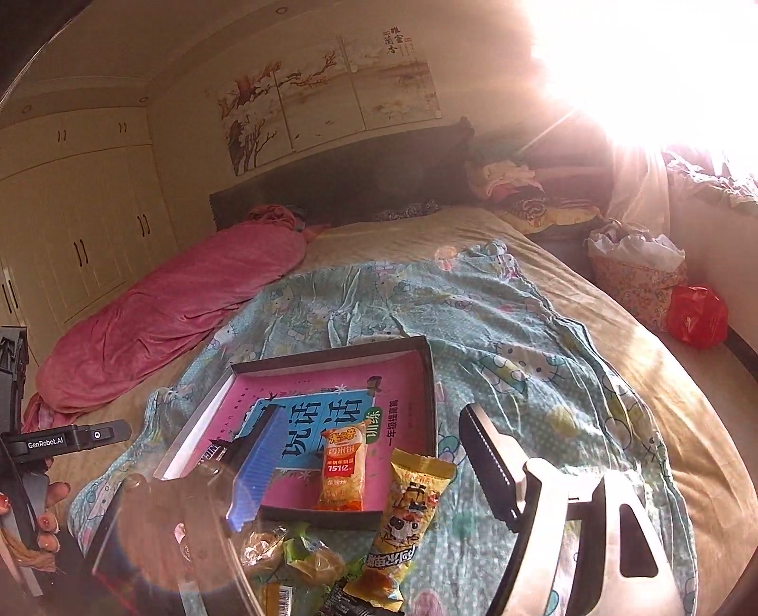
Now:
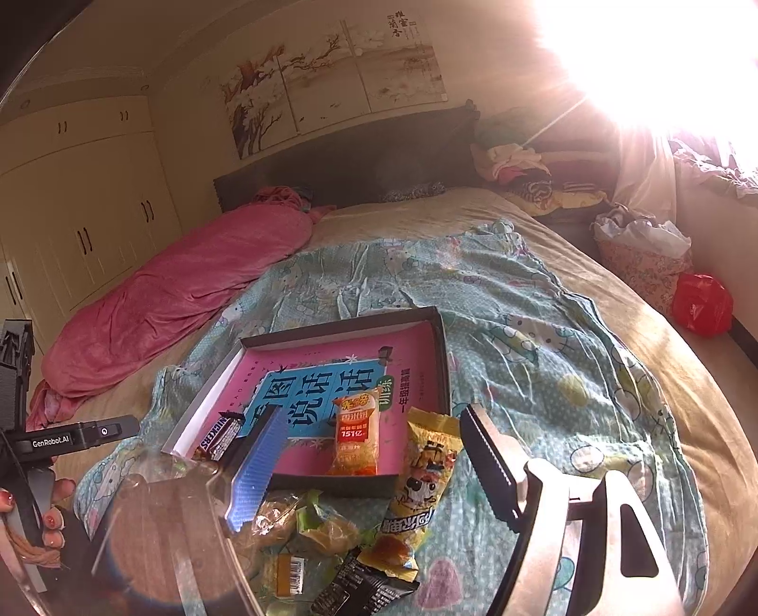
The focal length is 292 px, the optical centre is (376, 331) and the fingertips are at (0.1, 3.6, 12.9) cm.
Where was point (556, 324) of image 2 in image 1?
[547, 352]
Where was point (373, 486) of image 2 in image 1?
[358, 521]
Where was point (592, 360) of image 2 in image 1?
[583, 389]
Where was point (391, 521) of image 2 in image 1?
[375, 556]
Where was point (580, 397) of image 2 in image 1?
[569, 428]
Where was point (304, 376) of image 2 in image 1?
[293, 405]
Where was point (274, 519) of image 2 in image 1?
[262, 550]
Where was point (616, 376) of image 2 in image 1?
[606, 405]
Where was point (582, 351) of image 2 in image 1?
[573, 380]
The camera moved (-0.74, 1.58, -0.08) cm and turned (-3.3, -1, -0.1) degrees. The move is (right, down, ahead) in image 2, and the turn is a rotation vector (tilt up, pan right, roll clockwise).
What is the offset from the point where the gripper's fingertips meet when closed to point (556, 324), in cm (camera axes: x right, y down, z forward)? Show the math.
Match in image 1: (547, 352)
Lens distortion: too large to triangulate
Depth: about 29.1 cm
Right of the camera: about 21.0 cm
Down from the camera: about -0.8 cm
From the fingertips = (right, down, depth) - fingertips = (21.0, -0.8, 29.1) - (0.1, 3.6, 12.9) = (20.9, -4.4, 16.2) cm
Between the fingers? no
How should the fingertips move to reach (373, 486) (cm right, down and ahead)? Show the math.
Match in image 1: (358, 521)
Lens distortion: too large to triangulate
Depth: about 18.7 cm
Right of the camera: about -0.2 cm
Down from the camera: about 11.0 cm
From the fingertips = (right, down, depth) - fingertips = (-0.2, 11.0, 18.7) - (0.1, 3.6, 12.9) = (-0.3, 7.4, 5.8) cm
Between the fingers? no
